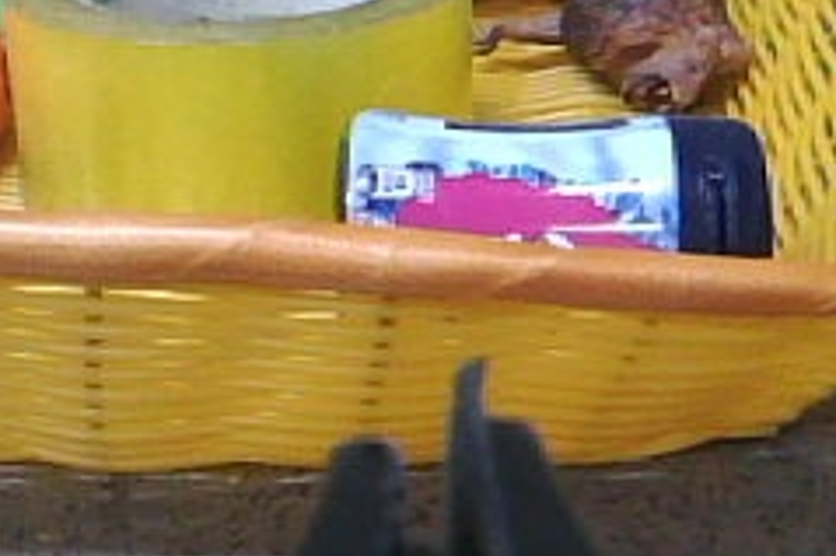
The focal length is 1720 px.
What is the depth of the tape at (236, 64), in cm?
38.8
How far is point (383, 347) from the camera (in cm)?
27.1
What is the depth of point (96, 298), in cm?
26.2
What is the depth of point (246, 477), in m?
0.311
